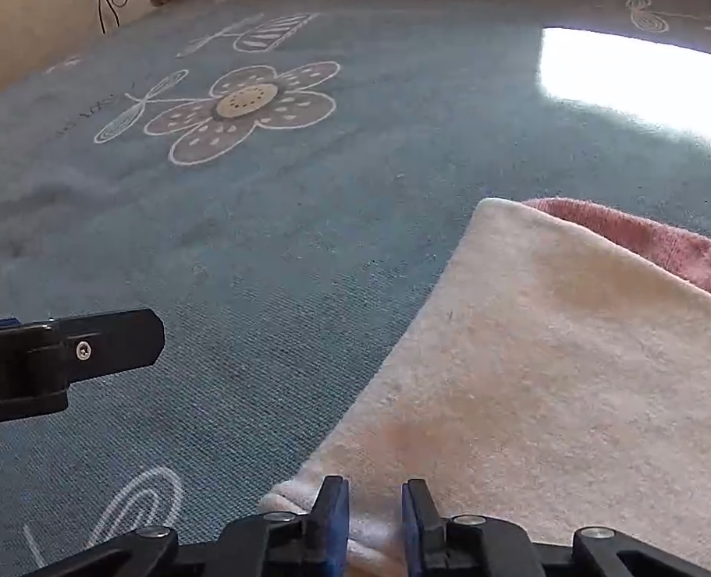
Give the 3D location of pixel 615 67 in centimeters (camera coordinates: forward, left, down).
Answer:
(37.1, -18.4, -16.5)

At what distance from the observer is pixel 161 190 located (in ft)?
1.191

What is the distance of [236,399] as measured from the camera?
212 millimetres

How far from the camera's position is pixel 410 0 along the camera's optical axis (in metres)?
0.597

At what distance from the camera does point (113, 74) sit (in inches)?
25.69

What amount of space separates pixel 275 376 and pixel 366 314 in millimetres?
44

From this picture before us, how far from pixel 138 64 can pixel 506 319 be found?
0.632 m

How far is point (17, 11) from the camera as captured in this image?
4.179 ft

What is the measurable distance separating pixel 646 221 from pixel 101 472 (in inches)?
9.62

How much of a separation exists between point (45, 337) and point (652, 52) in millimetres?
446

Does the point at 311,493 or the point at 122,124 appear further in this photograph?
the point at 122,124

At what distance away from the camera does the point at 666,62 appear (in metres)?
0.371

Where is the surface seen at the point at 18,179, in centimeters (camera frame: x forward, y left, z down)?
(46.9, 31.0, -10.9)

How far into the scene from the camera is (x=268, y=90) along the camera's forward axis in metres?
0.451

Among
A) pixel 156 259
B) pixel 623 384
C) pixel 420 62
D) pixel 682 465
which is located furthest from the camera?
pixel 420 62

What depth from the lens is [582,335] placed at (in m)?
0.193

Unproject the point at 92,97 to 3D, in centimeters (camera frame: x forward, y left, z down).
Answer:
(59.8, 30.0, -22.6)

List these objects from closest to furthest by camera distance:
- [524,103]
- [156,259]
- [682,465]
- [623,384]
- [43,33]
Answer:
[682,465] < [623,384] < [156,259] < [524,103] < [43,33]

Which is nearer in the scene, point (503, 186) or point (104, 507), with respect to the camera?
point (104, 507)

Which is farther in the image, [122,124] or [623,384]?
[122,124]

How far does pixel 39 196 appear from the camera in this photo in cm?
42.1

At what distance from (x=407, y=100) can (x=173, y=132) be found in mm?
187

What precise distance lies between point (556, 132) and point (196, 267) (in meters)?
0.211
